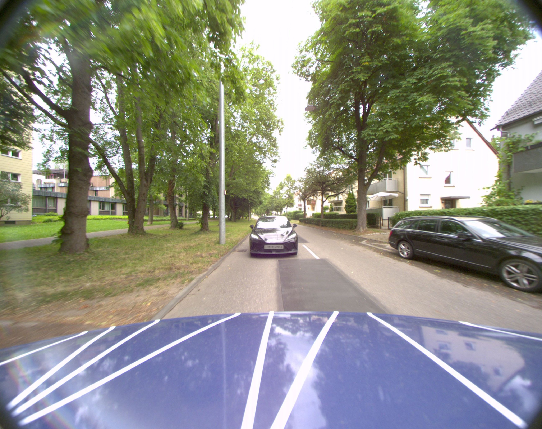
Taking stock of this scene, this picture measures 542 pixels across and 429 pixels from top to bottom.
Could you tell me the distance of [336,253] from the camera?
8.15 m

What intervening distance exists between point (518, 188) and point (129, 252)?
805 inches

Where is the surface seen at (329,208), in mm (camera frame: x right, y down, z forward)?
(10768, -1486, 35490)

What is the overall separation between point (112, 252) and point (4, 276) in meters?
3.23

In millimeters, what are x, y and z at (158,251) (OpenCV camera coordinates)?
(-4776, 1474, 7974)

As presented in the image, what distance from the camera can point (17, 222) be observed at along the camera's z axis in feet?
68.0

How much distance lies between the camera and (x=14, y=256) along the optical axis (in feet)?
22.3

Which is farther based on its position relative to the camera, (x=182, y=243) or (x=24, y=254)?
(x=182, y=243)

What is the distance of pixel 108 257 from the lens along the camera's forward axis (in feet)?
22.4

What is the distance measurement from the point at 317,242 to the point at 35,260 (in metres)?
12.0

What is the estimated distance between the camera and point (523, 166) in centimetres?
987

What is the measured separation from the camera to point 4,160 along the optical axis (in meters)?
19.8

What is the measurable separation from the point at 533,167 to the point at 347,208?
19.0 metres

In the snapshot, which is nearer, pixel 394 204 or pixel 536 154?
pixel 536 154

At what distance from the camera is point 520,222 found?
5506mm

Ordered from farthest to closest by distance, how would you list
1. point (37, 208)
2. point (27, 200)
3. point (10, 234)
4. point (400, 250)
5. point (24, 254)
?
point (37, 208) > point (27, 200) > point (10, 234) > point (24, 254) > point (400, 250)

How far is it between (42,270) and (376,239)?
14780 millimetres

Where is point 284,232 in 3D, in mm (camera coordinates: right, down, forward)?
(515, 648, 7651)

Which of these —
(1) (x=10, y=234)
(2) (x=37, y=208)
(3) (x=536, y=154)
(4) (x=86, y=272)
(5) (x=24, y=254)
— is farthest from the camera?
(2) (x=37, y=208)

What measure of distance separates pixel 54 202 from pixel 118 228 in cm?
1965

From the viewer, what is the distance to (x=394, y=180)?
20.5 metres

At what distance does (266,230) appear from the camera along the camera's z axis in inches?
349

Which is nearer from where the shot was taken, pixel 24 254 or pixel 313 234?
pixel 24 254
